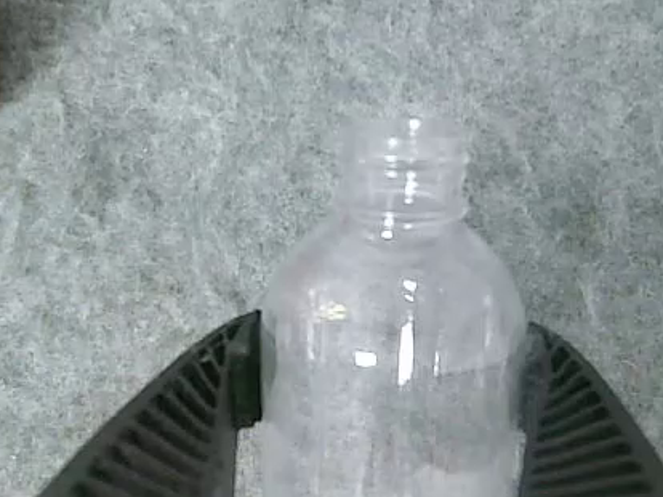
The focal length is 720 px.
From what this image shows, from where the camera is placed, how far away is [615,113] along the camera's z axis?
0.591 ft

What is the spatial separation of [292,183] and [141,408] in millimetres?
91

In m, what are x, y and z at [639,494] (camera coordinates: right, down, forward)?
(0.038, 0.030, 0.087)

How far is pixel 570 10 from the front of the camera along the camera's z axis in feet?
0.604

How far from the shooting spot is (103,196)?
0.614 ft

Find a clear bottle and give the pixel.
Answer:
(391, 369)

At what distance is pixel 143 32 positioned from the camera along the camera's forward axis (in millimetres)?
192

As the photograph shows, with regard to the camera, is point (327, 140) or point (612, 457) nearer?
point (612, 457)

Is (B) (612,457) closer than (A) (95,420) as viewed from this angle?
Yes

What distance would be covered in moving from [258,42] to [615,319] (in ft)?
0.378

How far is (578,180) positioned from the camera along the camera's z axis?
17.9 centimetres

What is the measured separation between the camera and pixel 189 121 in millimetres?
188

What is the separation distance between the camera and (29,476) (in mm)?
182

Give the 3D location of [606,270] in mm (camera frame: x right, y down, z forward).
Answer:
(68, 5, 176)

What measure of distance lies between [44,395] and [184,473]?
0.102 metres

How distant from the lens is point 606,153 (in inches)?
7.06

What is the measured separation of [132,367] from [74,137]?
0.199 feet
